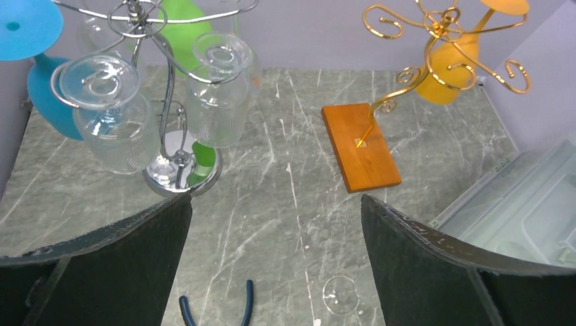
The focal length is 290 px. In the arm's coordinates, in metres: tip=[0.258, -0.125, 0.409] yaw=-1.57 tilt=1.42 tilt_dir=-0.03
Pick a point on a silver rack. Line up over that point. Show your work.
Silver rack: at (164, 183)
Spot straight below the gripper: (236, 293)
Error right in the picture: about -0.148 m
Error up in the picture: about 0.178 m
Picture right, in the arm's axes = (cos(yaw), sin(yaw)) = (cos(-1.57), sin(-1.57)) = (0.001, -1.000)
Picture up, in the arm's axes = (-sin(yaw), cos(yaw)) = (1.000, 0.001)
Move = error right * picture right + error up * picture up = -0.148 * (0.001, -1.000) + 0.178 * (1.000, 0.001) = (0.178, 0.148) m
New position = tip + move = (0.258, -0.125) + (0.178, 0.148) = (0.436, 0.023) m
Length of the move = sqrt(0.178^2 + 0.148^2) = 0.231 m
Lined up before moving (within 0.02 m)? 0.231 >= 0.02, so no
